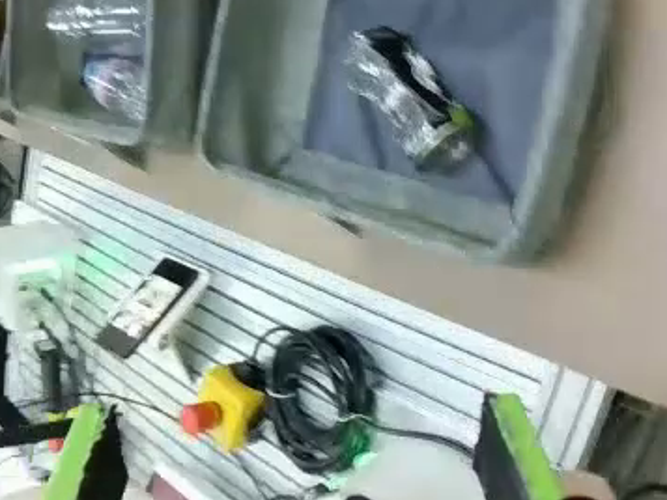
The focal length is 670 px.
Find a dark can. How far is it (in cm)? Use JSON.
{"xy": [410, 97], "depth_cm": 45.6}
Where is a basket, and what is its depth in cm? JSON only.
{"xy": [253, 41], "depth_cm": 55.3}
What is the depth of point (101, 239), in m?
1.029
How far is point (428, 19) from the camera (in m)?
0.487
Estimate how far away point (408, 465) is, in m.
0.580
